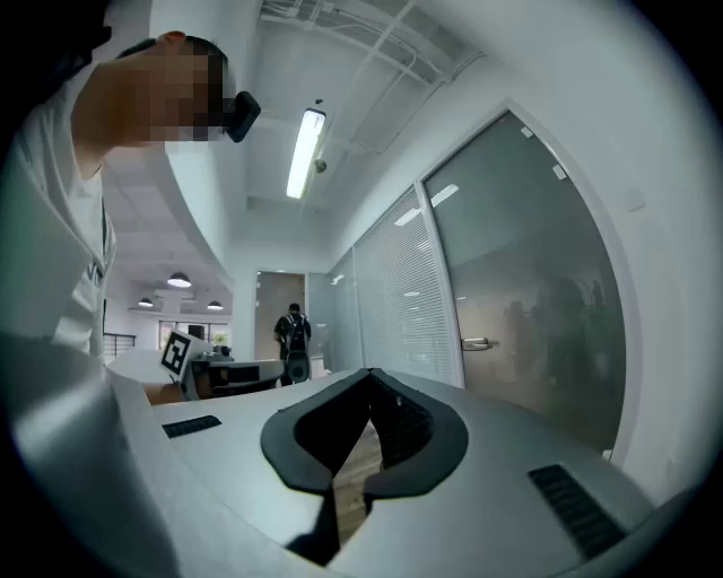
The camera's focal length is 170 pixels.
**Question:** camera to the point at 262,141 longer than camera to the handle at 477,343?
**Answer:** yes

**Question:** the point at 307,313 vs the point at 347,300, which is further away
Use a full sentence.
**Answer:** Out of the point at 307,313 and the point at 347,300, the one further from the camera is the point at 307,313.

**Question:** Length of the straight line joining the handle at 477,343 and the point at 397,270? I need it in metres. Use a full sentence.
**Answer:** Taking depth into account, the handle at 477,343 and the point at 397,270 are 0.83 m apart.

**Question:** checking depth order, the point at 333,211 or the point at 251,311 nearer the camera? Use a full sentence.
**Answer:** Of the point at 333,211 and the point at 251,311, the lower depth value goes to the point at 251,311.

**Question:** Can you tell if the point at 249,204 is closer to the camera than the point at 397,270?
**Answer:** no

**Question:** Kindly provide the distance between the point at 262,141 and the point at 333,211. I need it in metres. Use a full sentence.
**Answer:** The direct distance between the point at 262,141 and the point at 333,211 works out to 1.63 m.

